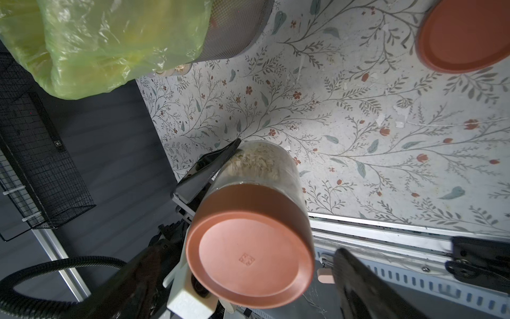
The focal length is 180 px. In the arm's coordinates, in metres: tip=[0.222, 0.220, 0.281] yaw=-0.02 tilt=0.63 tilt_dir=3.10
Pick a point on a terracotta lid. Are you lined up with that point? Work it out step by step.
Terracotta lid: at (250, 243)
Where the gripper would land, going straight down: (259, 244)
Offset right in the image: about -0.005 m
Offset up in the image: about -0.001 m
Image right, in the arm's axes = (cos(yaw), sin(yaw)) = (cos(-0.02), sin(-0.02)) = (1.000, -0.020)
Image up, in the arm's axes = (-sin(yaw), cos(yaw)) = (0.020, 1.000)
Move = offset right * image right + offset up * image up = -0.005 * (1.000, -0.020) + (-0.001) * (0.020, 1.000) = (-0.005, -0.001) m
Goal = tip + move = (0.222, 0.220) + (-0.005, -0.001) = (0.217, 0.219) m
Length of the move = sqrt((-0.005)^2 + (-0.001)^2) = 0.005 m
Lined up (within 0.02 m)? 0.005 < 0.02, so yes
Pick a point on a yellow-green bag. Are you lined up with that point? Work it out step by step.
Yellow-green bag: at (85, 45)
Where the gripper would land, going straight down: (259, 244)
Offset right in the image: about -0.139 m
Offset up in the image: about 0.097 m
Image right, in the arm's axes = (cos(yaw), sin(yaw)) = (cos(-0.02), sin(-0.02)) = (1.000, -0.020)
Image up, in the arm's axes = (-sin(yaw), cos(yaw)) = (0.020, 1.000)
Move = offset right * image right + offset up * image up = -0.139 * (1.000, -0.020) + 0.097 * (0.020, 1.000) = (-0.137, 0.100) m
Goal = tip + move = (0.222, 0.220) + (-0.137, 0.100) = (0.085, 0.320) m
Length of the move = sqrt((-0.137)^2 + 0.100^2) = 0.170 m
Lined up (within 0.02 m)? 0.170 >= 0.02, so no
